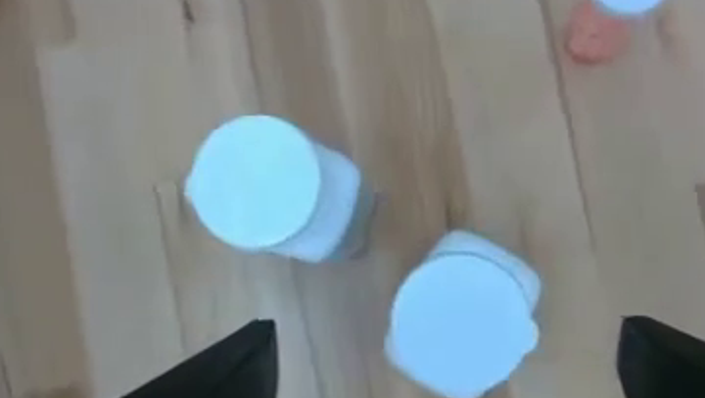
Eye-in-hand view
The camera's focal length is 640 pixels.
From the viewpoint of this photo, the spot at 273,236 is 18 cm away.
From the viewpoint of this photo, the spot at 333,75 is 27 cm away.
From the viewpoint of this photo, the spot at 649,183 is 25 cm away.
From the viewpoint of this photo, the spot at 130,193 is 28 cm away.
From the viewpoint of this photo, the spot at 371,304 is 26 cm away.
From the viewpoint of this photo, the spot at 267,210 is 18 cm away.
